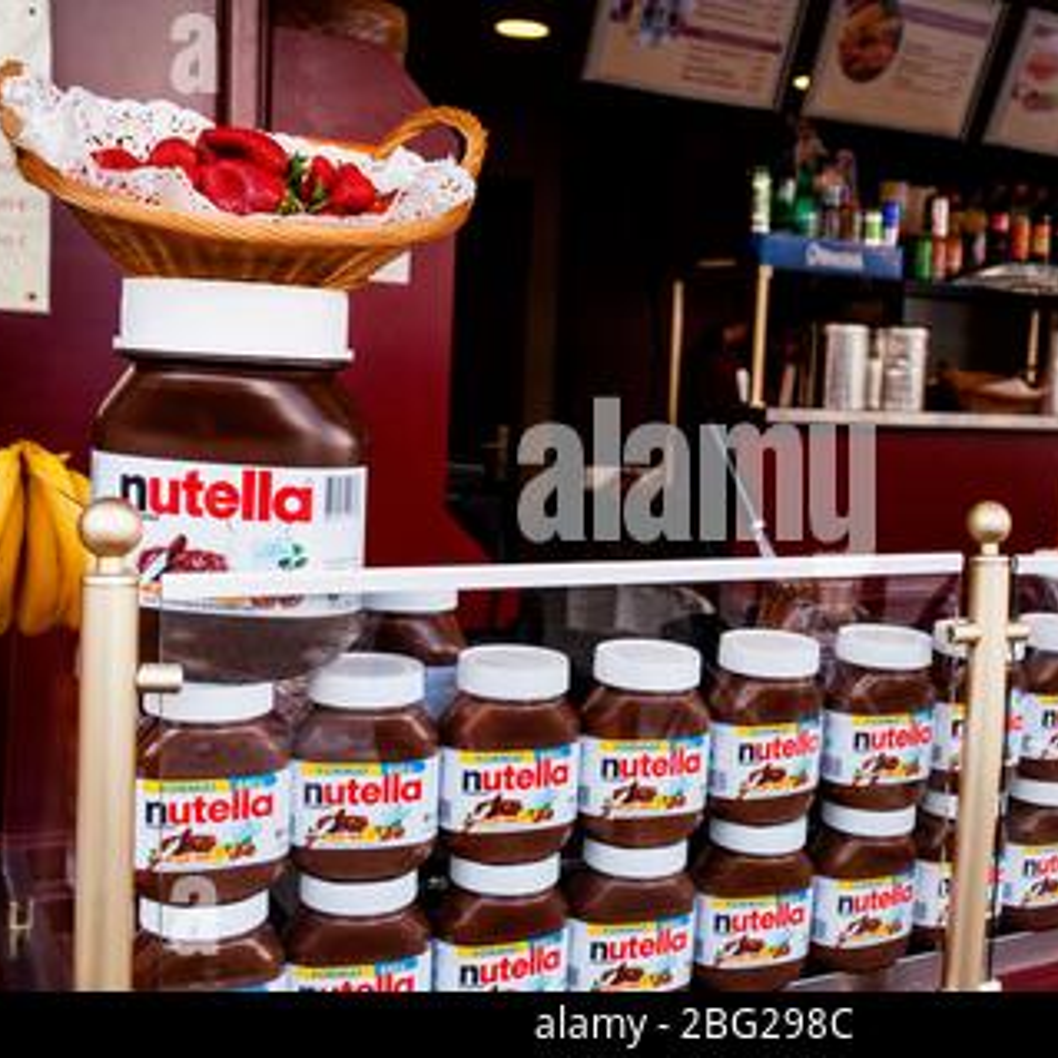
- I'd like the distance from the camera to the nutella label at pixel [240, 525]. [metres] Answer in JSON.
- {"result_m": 1.51}
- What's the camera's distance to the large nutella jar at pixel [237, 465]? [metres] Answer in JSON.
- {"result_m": 1.51}
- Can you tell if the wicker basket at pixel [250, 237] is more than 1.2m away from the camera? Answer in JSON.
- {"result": true}
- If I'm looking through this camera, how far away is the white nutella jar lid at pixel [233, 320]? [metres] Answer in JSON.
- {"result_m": 1.53}
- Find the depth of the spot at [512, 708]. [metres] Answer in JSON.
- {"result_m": 1.54}
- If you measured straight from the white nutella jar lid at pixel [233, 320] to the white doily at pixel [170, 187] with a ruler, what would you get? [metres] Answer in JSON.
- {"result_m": 0.11}
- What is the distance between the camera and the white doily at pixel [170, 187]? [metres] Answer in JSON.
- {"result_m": 1.55}
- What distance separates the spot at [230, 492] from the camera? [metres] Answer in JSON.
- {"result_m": 1.51}
